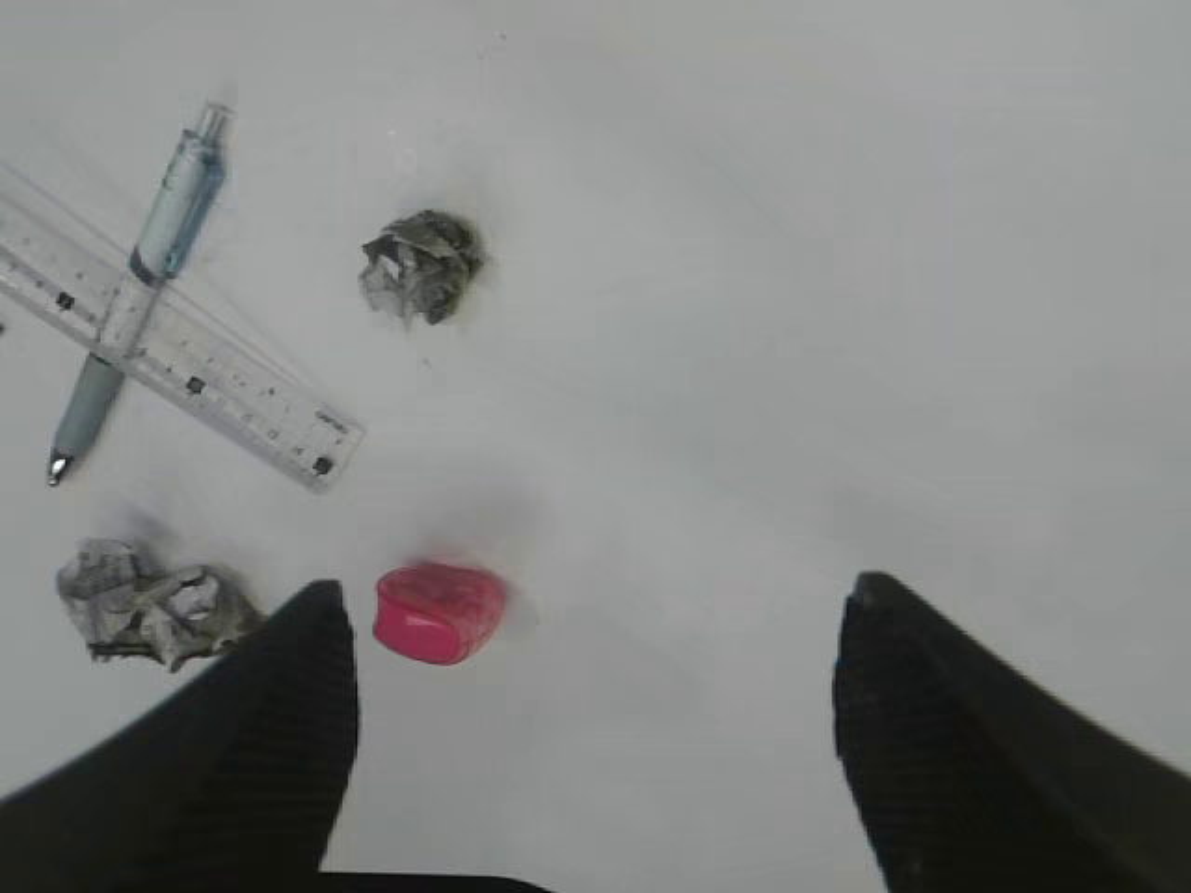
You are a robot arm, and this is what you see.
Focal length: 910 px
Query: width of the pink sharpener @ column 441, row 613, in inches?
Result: 1.6 in
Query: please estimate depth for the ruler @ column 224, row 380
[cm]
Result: 31.5 cm
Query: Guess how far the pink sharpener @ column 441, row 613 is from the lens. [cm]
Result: 28.7 cm
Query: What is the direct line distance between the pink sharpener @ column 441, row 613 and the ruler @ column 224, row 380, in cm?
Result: 11.2 cm
